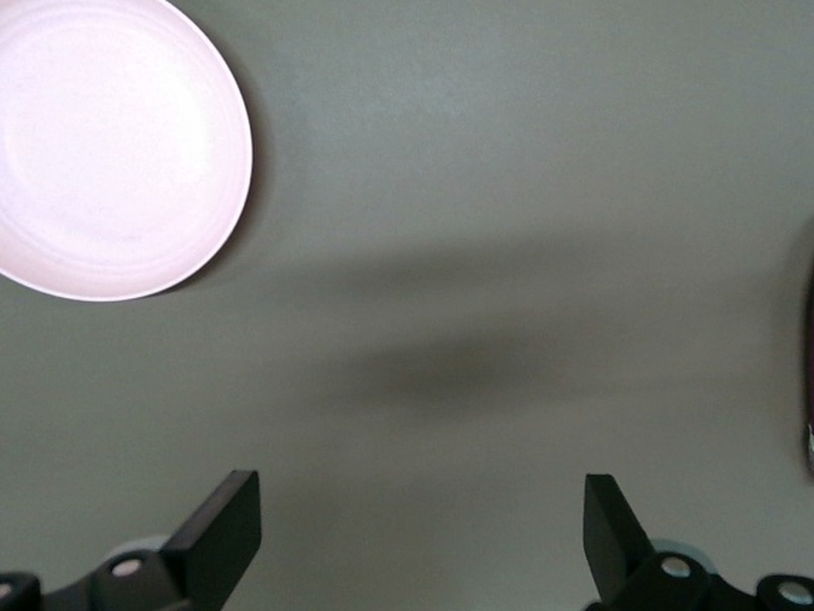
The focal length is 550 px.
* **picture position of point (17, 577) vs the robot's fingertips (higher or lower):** lower
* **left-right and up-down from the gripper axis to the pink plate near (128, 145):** 201 millimetres to the left and 129 millimetres up
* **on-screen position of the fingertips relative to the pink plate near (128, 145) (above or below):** below
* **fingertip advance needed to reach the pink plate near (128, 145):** 197 millimetres
